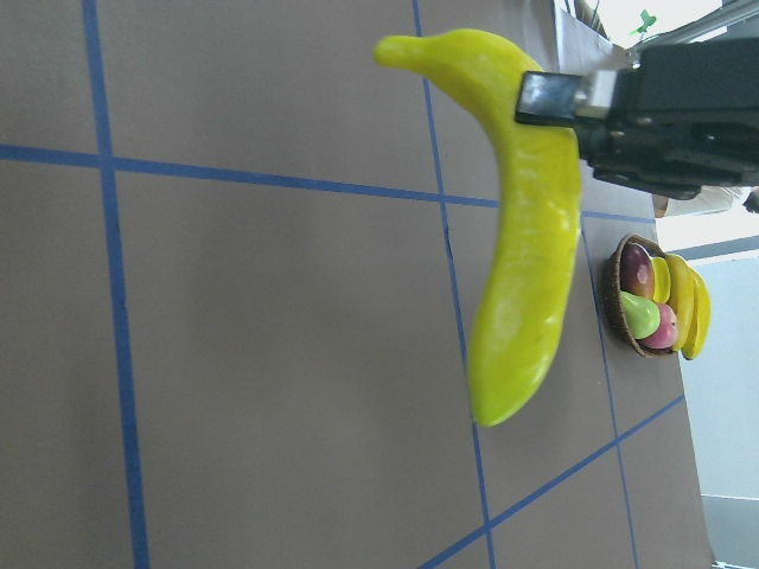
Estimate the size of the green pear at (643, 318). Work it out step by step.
Actual span: about 6.9 cm
Endpoints: (638, 297), (647, 336)
Apparent span = sqrt((647 - 638)^2 + (336 - 297)^2) = 40 px
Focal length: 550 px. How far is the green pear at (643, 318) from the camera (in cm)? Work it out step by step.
Depth = focal length * actual span / apparent span = 550 * 6.9 / 40 = 94.9 cm
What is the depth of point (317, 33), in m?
0.563
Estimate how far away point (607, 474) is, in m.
0.900
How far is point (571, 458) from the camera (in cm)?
81.7
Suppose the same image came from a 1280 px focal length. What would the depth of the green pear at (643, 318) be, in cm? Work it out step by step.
Depth = focal length * actual span / apparent span = 1280 * 6.9 / 40 = 220.8 cm
